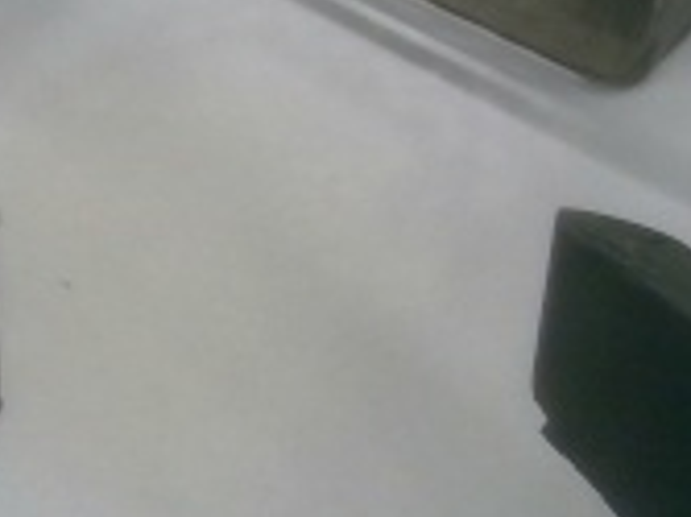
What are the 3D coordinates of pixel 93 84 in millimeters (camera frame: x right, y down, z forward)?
(-85, -59, 294)

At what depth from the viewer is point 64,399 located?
0.230 m

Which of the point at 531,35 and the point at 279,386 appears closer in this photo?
the point at 279,386

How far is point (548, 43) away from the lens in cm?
27.5

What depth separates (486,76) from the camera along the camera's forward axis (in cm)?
28.1

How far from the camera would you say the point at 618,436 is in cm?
9.4

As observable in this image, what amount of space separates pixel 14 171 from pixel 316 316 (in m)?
0.112

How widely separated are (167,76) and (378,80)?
2.74 inches

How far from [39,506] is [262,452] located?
0.185 feet

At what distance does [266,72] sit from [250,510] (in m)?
0.142

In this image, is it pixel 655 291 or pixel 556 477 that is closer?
pixel 655 291

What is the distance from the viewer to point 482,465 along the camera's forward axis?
21.5cm

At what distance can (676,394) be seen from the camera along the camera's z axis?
8.5cm

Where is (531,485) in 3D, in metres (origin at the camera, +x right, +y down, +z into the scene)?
(0.040, 0.050, 0.213)

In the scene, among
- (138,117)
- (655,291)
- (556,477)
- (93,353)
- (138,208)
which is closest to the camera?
(655,291)

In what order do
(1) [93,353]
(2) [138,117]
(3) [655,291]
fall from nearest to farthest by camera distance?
(3) [655,291] → (1) [93,353] → (2) [138,117]

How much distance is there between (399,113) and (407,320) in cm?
7.1

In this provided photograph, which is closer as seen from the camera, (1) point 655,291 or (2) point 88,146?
(1) point 655,291

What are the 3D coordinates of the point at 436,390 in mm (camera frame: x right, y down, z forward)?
(21, 32, 226)

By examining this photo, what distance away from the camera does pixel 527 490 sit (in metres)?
0.212

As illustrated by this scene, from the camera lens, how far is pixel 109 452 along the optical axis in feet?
0.725

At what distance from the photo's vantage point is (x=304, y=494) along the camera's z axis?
21.4 centimetres
